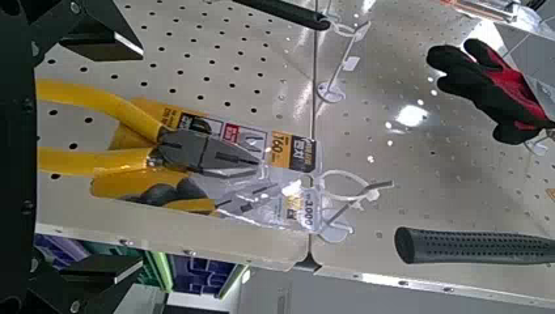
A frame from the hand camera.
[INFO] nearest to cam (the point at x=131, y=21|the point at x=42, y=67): the point at x=42, y=67
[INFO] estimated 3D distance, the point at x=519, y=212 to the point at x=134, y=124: 16.3 inches
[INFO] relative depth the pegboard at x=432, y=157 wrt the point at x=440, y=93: -2.9 inches
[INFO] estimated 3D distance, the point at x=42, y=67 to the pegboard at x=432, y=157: 16.9 inches
